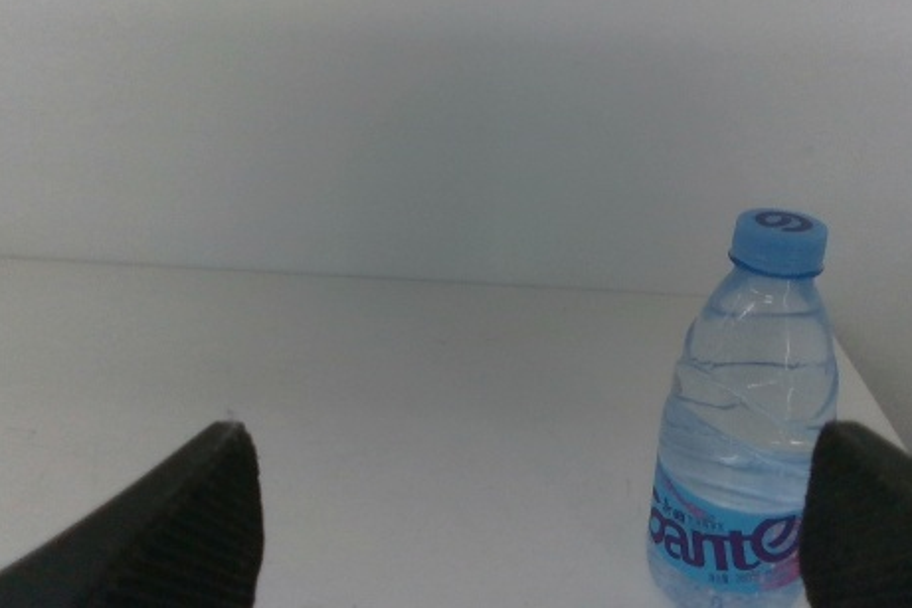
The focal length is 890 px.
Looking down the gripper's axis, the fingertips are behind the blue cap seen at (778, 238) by 19 cm.
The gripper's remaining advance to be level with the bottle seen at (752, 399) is 18 cm.
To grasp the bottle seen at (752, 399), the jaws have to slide right.
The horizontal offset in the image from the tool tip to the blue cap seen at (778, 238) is 9 cm right.
